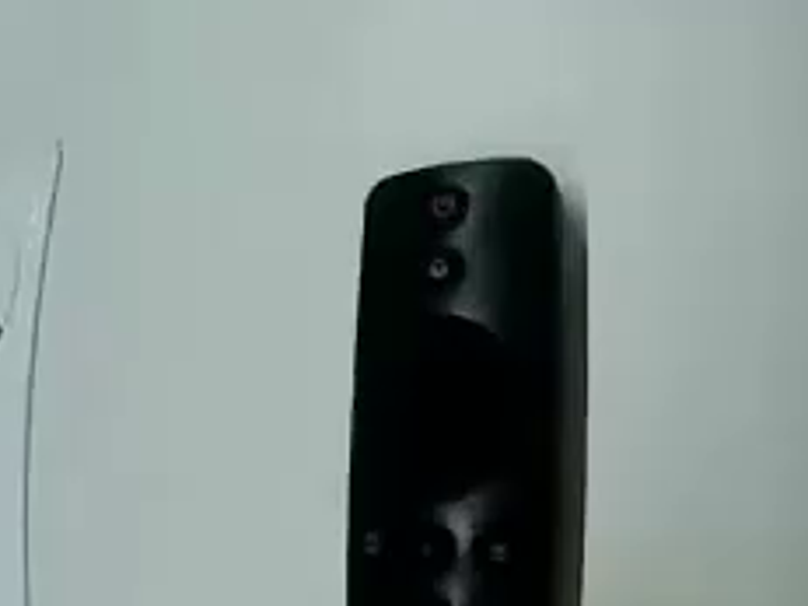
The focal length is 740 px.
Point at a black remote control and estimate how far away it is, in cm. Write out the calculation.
Position in the image: (463, 331)
Edge pixels: (346, 559), (556, 568)
Apparent span = sqrt((556 - 346)^2 + (568 - 559)^2) = 210 px
Real span ≈ 3.5 cm
Distance = focal length * real span / apparent span = 740 * 3.5 / 210 = 12.3 cm
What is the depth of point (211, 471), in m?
0.161
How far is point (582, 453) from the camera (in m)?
0.133
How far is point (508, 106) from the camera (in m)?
0.150
